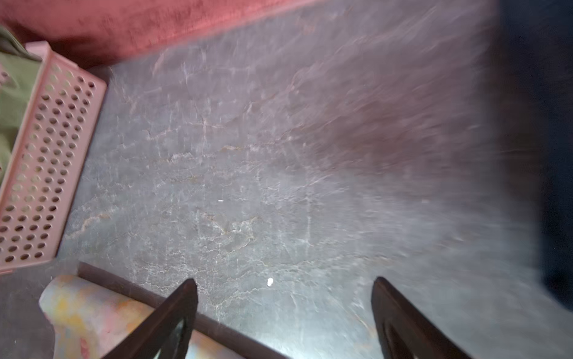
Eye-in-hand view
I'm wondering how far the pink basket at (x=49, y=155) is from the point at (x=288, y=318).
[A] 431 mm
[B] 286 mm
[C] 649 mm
A
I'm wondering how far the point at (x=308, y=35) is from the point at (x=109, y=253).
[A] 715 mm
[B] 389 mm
B
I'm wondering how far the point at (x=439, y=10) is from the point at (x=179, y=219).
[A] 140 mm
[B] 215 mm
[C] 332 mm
C
